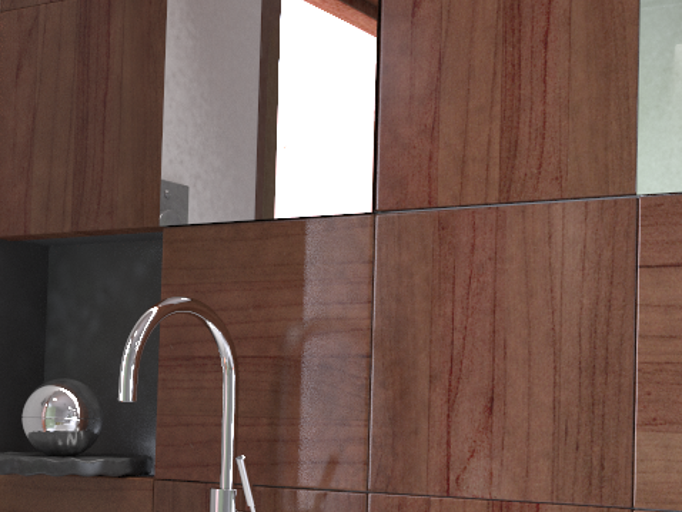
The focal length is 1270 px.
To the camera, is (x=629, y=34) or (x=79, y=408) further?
(x=79, y=408)

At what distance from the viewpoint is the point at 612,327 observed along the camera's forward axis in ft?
4.19

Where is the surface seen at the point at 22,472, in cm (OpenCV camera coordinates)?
(-39, 27, 157)

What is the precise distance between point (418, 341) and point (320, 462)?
7.4 inches

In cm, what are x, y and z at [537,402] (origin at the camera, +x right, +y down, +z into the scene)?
(21, 15, 131)

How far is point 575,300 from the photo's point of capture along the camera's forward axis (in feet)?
4.28

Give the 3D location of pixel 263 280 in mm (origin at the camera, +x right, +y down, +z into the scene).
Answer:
(-93, 30, 1531)

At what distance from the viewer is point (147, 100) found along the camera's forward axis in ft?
5.46

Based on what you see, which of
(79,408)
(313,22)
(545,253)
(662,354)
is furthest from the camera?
(79,408)

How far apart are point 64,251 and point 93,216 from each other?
0.21 metres

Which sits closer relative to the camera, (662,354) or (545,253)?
(662,354)

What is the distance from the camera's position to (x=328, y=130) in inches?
59.0

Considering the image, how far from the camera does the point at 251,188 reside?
1550mm

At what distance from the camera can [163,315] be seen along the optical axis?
137 cm

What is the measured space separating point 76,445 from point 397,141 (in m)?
0.58

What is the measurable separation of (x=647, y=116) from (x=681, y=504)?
1.29 ft

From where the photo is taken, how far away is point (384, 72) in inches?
57.8

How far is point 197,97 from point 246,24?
0.36 feet

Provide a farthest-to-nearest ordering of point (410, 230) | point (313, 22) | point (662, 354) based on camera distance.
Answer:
point (313, 22) → point (410, 230) → point (662, 354)

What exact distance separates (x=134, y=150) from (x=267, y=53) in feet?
0.77

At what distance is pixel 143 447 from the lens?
69.2 inches

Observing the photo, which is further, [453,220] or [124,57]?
[124,57]

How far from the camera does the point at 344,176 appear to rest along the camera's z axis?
4.85 feet
